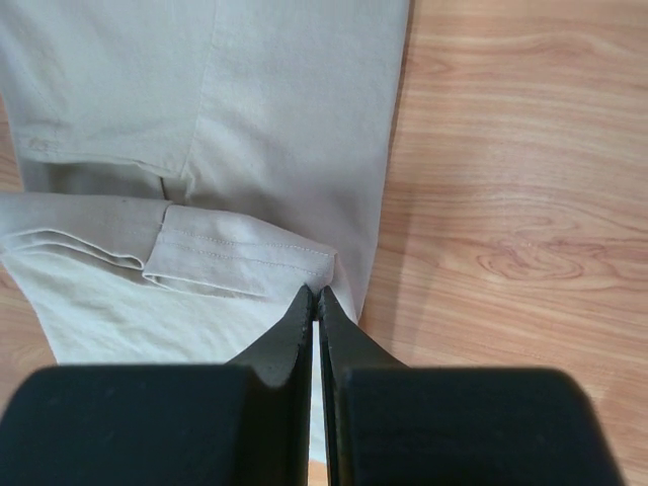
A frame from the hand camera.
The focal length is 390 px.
farthest of the surface at (280, 124) and the surface at (523, 392) ... The surface at (280, 124).
farther from camera (the surface at (371, 20) vs the surface at (541, 325)) ... The surface at (541, 325).
the surface at (540, 414)/the surface at (530, 299) farther from lens ... The surface at (530, 299).
distance camera to the surface at (54, 225) ... 18.7 cm.
the surface at (541, 325) ↔ the surface at (280, 124) distance ... 16.3 cm.
